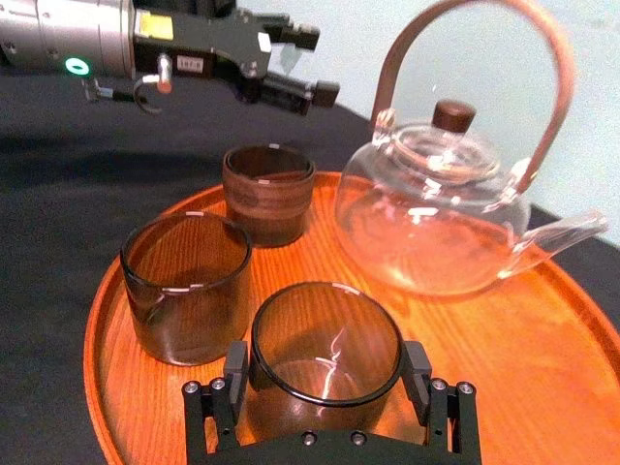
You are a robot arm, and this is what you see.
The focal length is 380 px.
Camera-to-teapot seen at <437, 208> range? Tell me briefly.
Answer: 25 cm from the camera.
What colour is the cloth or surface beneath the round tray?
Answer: It is black.
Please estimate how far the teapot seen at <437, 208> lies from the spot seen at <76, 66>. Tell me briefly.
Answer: That's roughly 27 cm.
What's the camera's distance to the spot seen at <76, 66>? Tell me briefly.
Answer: The spot seen at <76, 66> sits about 26 cm away.
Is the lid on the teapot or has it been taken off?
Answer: The lid is on the teapot.
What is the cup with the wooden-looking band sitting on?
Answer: It is sitting on the round wooden tray.
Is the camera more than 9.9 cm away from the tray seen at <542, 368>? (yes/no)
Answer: Yes.
